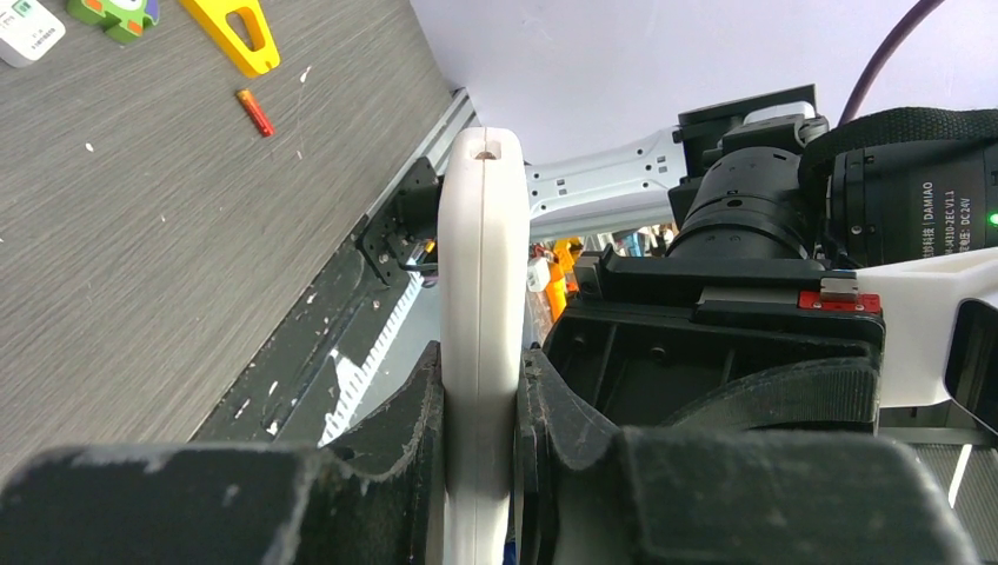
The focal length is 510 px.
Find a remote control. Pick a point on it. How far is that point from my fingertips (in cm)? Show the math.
Where the fingertips would meet: pixel (488, 346), depth ≈ 14.9 cm
Remote control: pixel (483, 236), depth ≈ 8.8 cm
Ahead = object depth - fingertip depth = 8.8 - 14.9 = -6.1 cm
Right of the fingertips ≈ 0.0 cm
Down from the fingertips ≈ -2.7 cm
Distance = √(ahead² + right² + down²) = √((-6.1)² + 0.0² + (-2.7)²) = 6.7 cm
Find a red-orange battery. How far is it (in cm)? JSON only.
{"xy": [255, 112], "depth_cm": 45.0}
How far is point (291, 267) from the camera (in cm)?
47.8
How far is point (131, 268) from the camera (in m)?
0.349
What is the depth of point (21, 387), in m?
0.289
